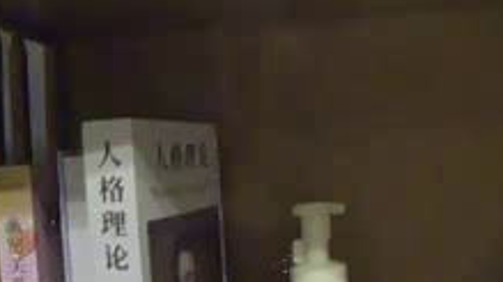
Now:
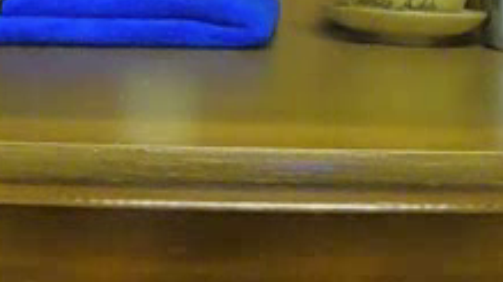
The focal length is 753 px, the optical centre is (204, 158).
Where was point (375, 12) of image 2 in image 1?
out of view
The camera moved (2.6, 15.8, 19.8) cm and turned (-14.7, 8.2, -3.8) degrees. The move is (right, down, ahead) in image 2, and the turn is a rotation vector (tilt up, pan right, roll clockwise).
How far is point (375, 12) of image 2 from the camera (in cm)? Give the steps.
Same point in image 1: out of view, so can't triangulate
Depth by eye ≈ 35.5 cm
